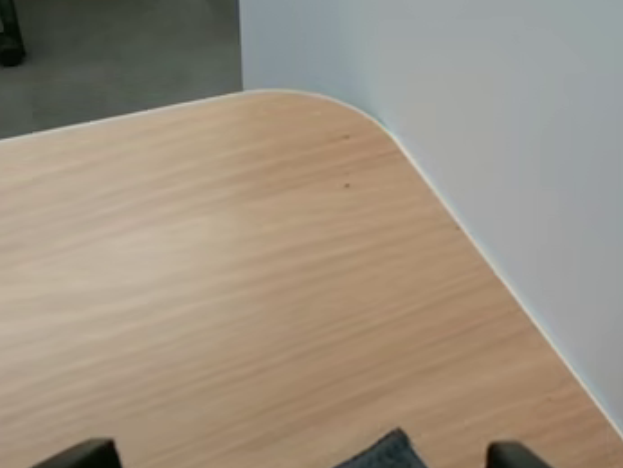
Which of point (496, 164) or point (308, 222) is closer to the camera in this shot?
point (496, 164)

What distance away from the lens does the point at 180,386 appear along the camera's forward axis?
0.627 ft

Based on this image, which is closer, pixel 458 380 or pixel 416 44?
pixel 458 380

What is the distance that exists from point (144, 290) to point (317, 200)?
0.066 m

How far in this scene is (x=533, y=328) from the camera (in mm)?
209

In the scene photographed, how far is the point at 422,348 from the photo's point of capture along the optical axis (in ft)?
0.664

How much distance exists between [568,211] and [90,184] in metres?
0.154

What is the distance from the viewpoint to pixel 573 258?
187 mm

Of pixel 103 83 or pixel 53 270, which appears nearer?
pixel 53 270

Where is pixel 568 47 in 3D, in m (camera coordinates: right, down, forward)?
(0.063, -0.046, 0.169)

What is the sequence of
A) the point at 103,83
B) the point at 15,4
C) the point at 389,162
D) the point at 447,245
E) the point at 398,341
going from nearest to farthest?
the point at 398,341 < the point at 447,245 < the point at 389,162 < the point at 103,83 < the point at 15,4

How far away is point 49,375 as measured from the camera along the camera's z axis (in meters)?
0.192

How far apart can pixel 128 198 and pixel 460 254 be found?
0.363 feet

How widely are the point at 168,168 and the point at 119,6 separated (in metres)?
1.460

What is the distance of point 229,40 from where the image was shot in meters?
1.526

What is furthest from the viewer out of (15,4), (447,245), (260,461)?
(15,4)

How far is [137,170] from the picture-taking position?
0.248 metres

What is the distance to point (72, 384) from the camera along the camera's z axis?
19.0 centimetres

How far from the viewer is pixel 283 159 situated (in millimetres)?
256

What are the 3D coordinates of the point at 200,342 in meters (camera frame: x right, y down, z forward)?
(-0.031, 0.031, 0.201)

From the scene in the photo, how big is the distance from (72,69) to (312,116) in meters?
1.272

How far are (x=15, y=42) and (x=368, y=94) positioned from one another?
1.307 m

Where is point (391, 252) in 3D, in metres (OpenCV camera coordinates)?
(0.026, 0.006, 0.227)
